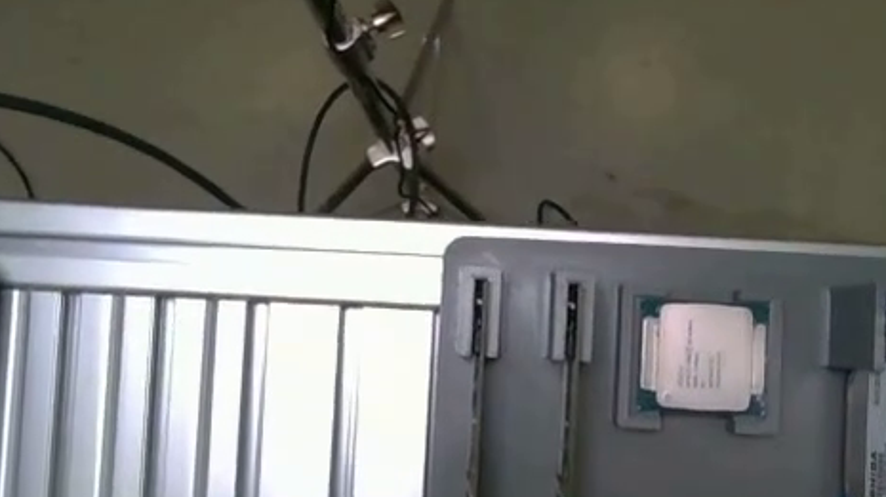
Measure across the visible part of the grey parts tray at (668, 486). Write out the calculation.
True size: about 16.7 cm
Opposite edges: (429, 475), (836, 495)
Size in pixels = sqrt((836 - 429)^2 + (495 - 475)^2) = 407 px
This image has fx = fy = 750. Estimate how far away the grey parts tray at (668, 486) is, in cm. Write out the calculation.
Distance = focal length * true size / size in pixels = 750 * 16.7 / 407 = 30.8 cm
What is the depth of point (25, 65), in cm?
117.8
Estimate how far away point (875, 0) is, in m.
1.21
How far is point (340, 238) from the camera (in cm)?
31.8
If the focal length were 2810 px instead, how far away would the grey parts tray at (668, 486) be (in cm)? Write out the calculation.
Distance = focal length * true size / size in pixels = 2810 * 16.7 / 407 = 115.3 cm
